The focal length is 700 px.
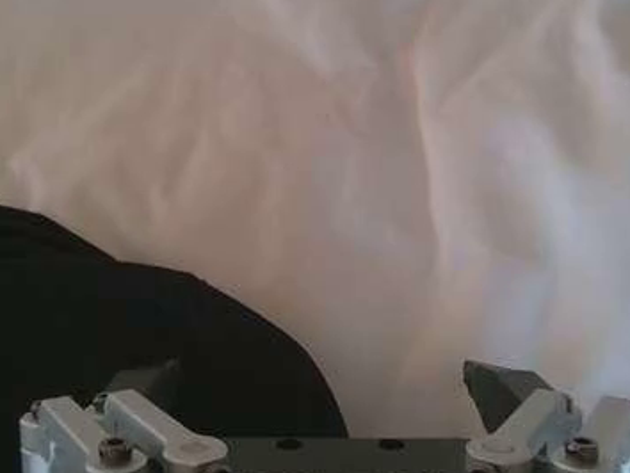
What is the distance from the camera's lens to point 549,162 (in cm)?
28.2

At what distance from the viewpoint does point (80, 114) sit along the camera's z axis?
333mm

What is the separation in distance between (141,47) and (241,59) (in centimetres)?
5.3

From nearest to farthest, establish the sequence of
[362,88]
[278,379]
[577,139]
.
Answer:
[278,379] < [577,139] < [362,88]

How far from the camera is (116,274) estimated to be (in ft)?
0.861

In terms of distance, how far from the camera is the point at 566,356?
25.4cm

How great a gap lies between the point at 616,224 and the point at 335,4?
0.167 m

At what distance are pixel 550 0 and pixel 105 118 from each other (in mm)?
213

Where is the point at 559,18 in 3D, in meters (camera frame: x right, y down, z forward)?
(0.108, -0.097, 0.309)

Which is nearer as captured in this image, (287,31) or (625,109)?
(625,109)

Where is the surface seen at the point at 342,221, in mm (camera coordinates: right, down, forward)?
(11, -6, 293)

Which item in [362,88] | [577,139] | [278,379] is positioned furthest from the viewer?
[362,88]

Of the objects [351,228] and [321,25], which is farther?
[321,25]

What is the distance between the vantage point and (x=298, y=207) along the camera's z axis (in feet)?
0.981

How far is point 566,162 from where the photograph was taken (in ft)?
0.917

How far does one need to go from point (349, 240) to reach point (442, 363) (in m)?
0.062

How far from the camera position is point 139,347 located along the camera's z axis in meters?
0.253

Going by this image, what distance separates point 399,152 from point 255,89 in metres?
0.076

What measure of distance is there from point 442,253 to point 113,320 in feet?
0.425

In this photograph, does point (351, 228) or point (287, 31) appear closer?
point (351, 228)

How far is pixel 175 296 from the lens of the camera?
0.854 ft

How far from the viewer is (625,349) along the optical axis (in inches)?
9.85

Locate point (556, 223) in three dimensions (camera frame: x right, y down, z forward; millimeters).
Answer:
(93, -5, 272)
